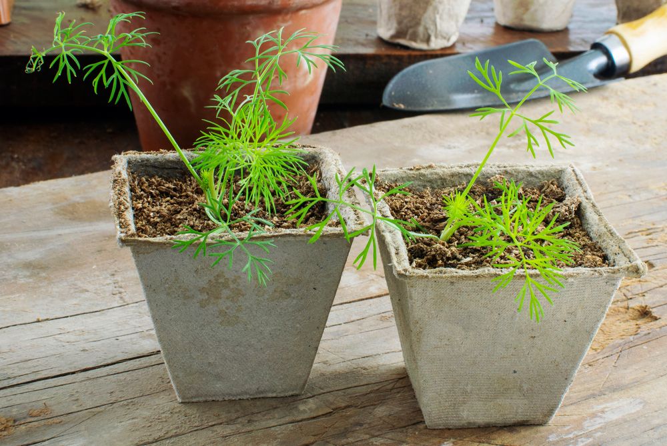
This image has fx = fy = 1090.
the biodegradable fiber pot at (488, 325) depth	34.6 cm
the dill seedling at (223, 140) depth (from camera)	35.4 cm
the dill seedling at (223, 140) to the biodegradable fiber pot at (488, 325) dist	10.4 cm
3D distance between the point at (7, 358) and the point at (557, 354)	19.6 cm
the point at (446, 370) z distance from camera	36.0 cm
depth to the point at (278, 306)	36.0 cm
